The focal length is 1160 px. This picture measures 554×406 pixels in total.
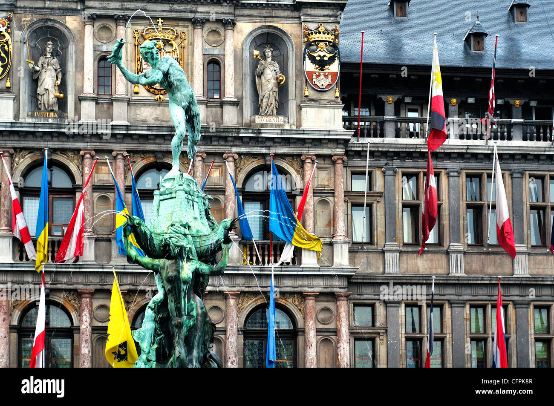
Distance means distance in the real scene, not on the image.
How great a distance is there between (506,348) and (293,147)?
32.7 feet

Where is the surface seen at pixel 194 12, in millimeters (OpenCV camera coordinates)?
(-2856, -6631, 40406)

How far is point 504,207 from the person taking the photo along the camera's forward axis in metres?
38.2

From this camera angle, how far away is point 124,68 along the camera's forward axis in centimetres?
2425

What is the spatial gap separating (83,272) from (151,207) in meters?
3.31

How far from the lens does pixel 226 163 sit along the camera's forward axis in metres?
39.6

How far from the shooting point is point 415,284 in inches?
1581

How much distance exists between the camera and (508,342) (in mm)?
40500

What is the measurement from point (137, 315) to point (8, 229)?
5.11 meters

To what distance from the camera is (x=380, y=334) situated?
39.8m

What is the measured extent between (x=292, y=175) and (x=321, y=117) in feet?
7.51

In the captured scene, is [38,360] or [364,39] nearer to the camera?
[38,360]

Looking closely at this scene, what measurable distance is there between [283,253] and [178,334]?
15.5 meters

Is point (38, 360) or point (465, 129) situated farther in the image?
point (465, 129)

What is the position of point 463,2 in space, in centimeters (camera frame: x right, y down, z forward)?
(748, -805, 4656)

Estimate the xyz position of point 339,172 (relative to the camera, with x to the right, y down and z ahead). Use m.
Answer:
(2.13, -1.06, 39.94)

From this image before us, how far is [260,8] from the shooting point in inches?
1613

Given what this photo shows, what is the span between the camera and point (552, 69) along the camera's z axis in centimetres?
4231

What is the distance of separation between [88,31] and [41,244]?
7.73 meters

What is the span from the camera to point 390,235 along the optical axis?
134 feet
